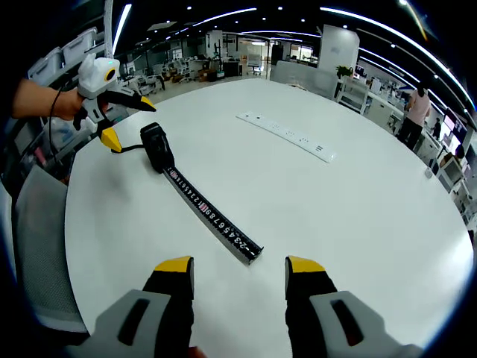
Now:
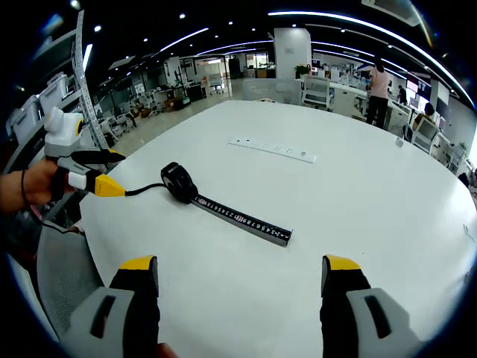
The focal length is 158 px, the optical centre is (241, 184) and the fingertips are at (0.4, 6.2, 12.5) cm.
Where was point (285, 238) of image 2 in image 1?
[250, 255]
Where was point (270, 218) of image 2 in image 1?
[243, 223]
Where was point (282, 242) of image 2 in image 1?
[245, 259]
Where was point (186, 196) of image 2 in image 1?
[159, 163]
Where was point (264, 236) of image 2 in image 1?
[224, 242]
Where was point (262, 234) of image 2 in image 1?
[222, 239]
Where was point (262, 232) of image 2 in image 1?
[223, 235]
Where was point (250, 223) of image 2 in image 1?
[213, 217]
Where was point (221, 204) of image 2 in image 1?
[190, 183]
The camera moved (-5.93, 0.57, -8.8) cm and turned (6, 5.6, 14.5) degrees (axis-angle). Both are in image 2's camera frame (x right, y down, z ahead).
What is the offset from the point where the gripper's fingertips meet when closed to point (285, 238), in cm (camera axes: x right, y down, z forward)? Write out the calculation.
In image 1: (250, 255)
Lens distortion: small
With the camera's turn undone = (250, 255) rotated by (-6, -5.6, -14.5) degrees = (255, 272)
Disparity in y = 272 - 238 = 34 px
Pixels from centre = 272 - 184 = 88 px
Depth = (focal length * move down - pixels from centre * move ahead) / disparity = (158 * 0.57 - 88 * (-8.8)) / 34 = (90.06 - (-774.4)) / 34 = 864.46 / 34 = 25.4 cm
Right of the camera: about 7.6 cm
Down from the camera: about 9.4 cm
Offset = (right, down, depth) - fingertips = (7.6, 9.4, 25.4) - (0.4, 6.2, 12.5) = (7.2, 3.2, 12.9) cm
Between the fingers? no
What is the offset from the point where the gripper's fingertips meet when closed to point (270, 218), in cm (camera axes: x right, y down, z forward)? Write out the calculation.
In image 1: (243, 223)
Lens distortion: small
With the camera's turn undone = (243, 223) rotated by (-6, -5.6, -14.5) degrees = (240, 241)
Disparity in x = 240 - 270 = -30 px
Pixels from centre = 240 - 241 = -1 px
Depth = (focal length * move right - pixels from centre * move ahead) / disparity = (158 * (-5.93) - (-1) * (-8.8)) / (-30) = (-936.94 - 8.8) / (-30) = -945.74 / (-30) = 31.5 cm
Right of the camera: about 5.8 cm
Down from the camera: about 7.1 cm
Offset = (right, down, depth) - fingertips = (5.8, 7.1, 31.5) - (0.4, 6.2, 12.5) = (5.4, 0.9, 19.0) cm
Between the fingers? no
